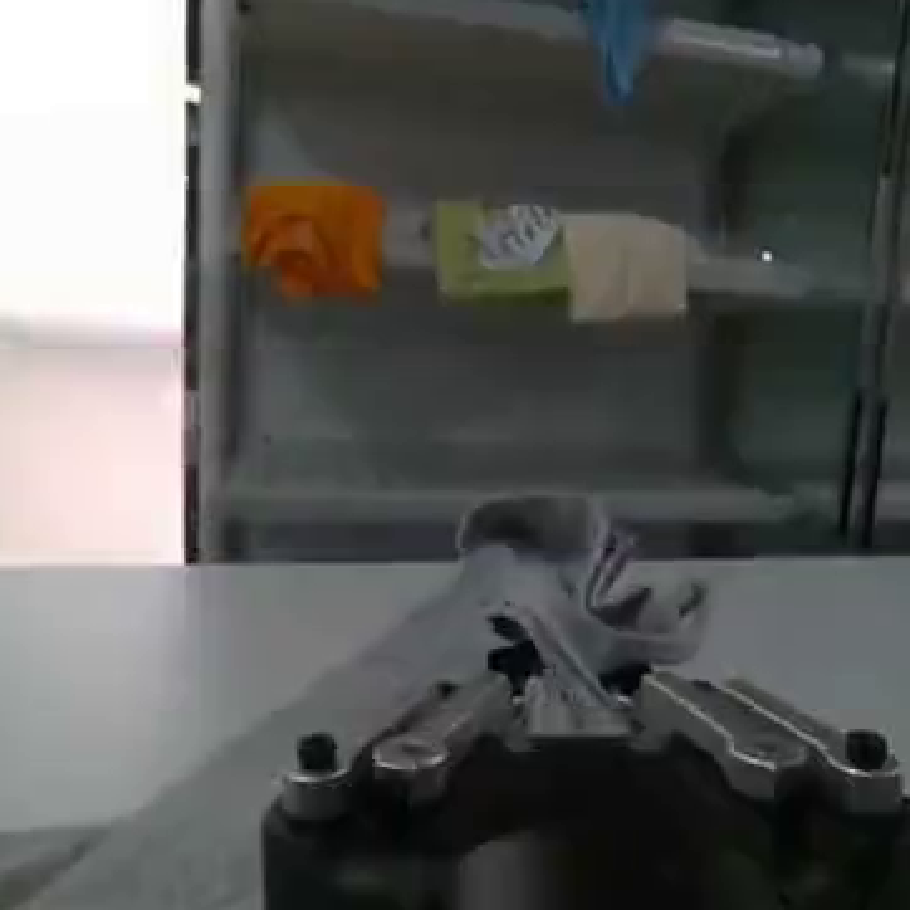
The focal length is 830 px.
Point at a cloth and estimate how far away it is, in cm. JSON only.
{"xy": [315, 224], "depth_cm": 109.8}
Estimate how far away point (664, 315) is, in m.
1.248
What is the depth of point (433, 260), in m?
1.165
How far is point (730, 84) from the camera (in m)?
1.332
